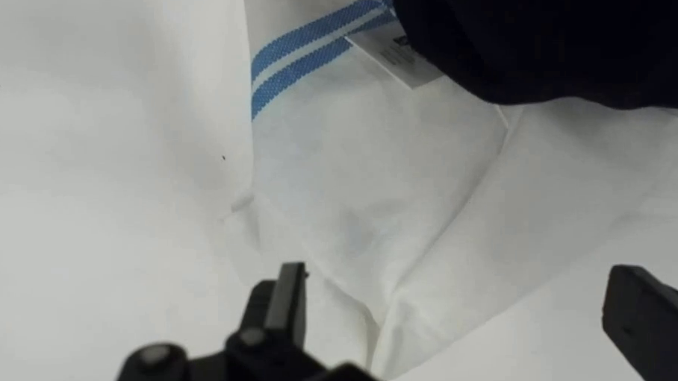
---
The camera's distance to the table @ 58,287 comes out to sixteen inches.
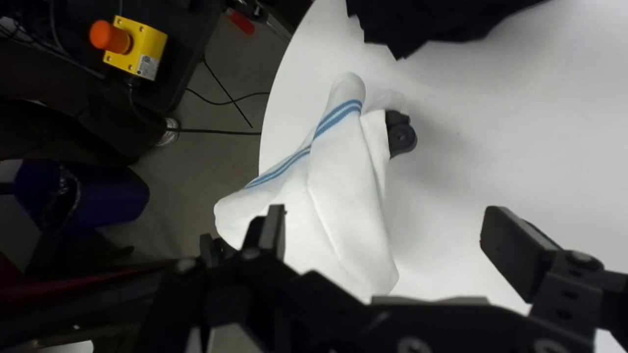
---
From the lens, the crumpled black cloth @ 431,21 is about twenty inches away.
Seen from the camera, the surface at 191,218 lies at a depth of sixty-three inches.
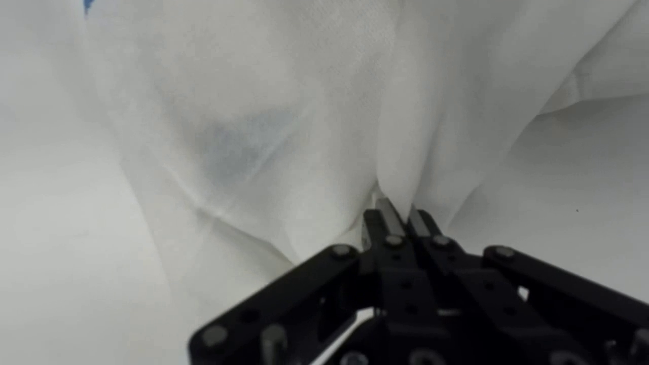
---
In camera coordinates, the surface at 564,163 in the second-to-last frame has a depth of twenty inches.
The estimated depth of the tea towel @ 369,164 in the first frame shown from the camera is twelve inches.
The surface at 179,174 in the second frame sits sixty-four inches from the camera.
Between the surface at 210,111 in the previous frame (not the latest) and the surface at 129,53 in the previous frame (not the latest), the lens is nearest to the surface at 129,53 in the previous frame (not the latest).
